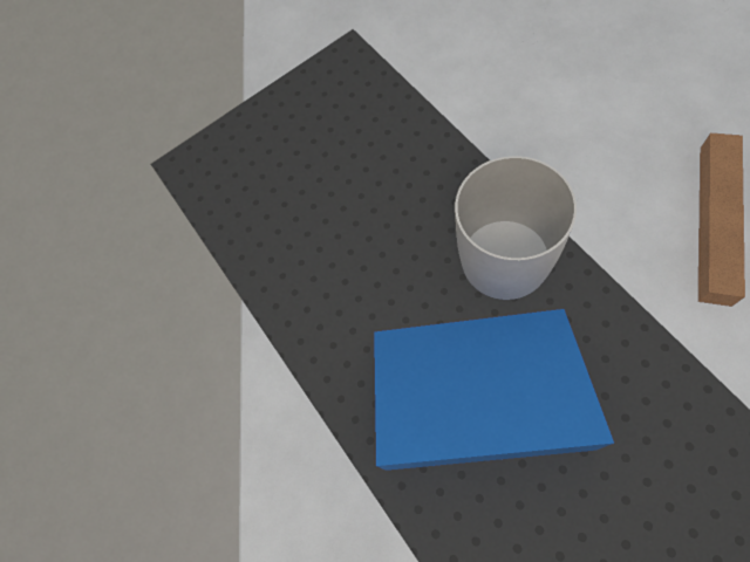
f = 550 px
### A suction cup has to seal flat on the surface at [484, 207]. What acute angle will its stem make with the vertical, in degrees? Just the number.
86

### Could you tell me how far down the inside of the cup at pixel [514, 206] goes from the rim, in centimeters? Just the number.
8.4

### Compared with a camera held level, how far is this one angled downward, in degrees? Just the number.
67

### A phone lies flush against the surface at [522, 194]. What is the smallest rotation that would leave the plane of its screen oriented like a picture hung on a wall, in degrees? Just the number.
3

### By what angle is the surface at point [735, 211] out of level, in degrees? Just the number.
0

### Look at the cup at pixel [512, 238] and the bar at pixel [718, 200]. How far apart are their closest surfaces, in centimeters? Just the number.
10.6

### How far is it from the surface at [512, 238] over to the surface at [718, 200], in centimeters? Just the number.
15.3

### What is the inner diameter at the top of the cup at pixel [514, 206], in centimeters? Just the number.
7.5

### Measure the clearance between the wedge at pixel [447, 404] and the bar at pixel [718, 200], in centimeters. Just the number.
9.6

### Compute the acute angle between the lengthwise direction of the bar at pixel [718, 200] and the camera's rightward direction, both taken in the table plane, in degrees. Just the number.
78

